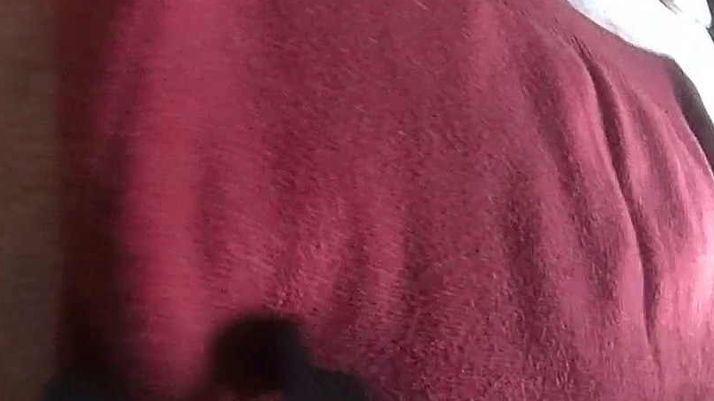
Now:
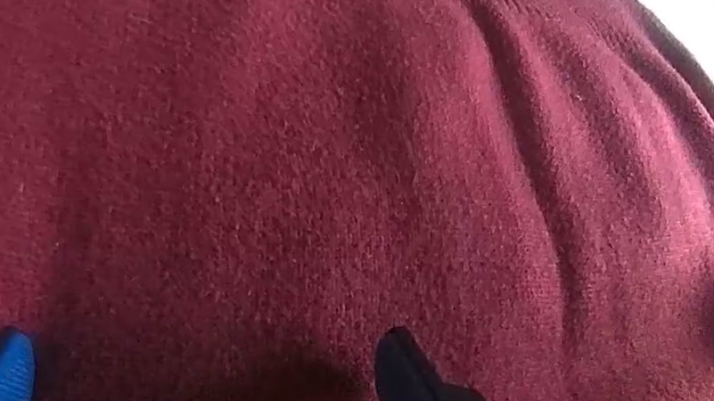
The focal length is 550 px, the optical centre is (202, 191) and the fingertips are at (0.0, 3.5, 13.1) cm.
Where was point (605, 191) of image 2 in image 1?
[658, 202]
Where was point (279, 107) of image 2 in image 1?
[499, 90]
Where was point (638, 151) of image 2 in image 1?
[678, 183]
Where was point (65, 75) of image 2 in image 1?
[384, 25]
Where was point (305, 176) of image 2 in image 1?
[518, 139]
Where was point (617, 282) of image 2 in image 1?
[665, 262]
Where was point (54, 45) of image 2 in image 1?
[372, 2]
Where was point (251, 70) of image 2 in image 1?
[482, 61]
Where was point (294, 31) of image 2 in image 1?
[498, 43]
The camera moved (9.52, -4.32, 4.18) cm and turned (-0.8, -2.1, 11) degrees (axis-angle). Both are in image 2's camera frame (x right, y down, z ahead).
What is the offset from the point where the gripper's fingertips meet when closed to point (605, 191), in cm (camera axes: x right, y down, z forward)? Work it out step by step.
Match in image 1: (658, 202)
Lens distortion: too large to triangulate
Estimated depth: about 16.5 cm
Right of the camera: about 15.0 cm
Down from the camera: about 0.0 cm
Offset = (right, down, depth) - fingertips = (15.0, 0.0, 16.5) - (0.0, 3.5, 13.1) = (15.0, -3.5, 3.4) cm
Between the fingers? no
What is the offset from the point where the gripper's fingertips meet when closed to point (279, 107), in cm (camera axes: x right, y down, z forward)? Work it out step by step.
Match in image 1: (499, 90)
Lens distortion: too large to triangulate
Estimated depth: about 14.8 cm
Right of the camera = (x - centre x) * depth / focal length = (279 - 202) * 14.8 / 550 = 2.1 cm
Down from the camera = (y - centre y) * depth / focal length = (107 - 191) * 14.8 / 550 = -2.3 cm
Offset = (right, down, depth) - fingertips = (2.1, -2.3, 14.8) - (0.0, 3.5, 13.1) = (2.1, -5.8, 1.7) cm
Between the fingers? no
